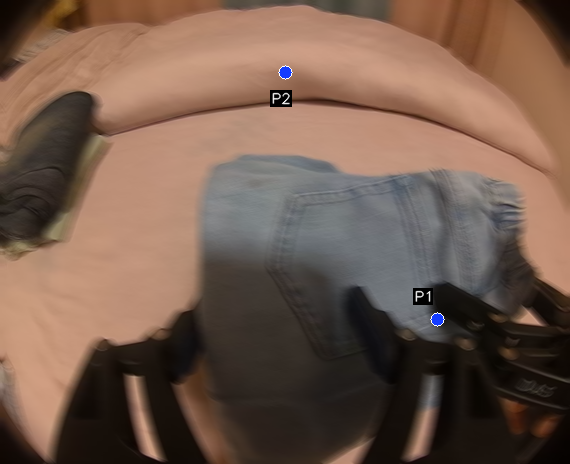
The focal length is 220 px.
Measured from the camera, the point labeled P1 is 4.2 inches away.
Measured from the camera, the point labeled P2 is 8.4 inches away.
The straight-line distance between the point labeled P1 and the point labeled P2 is 11.3 inches.
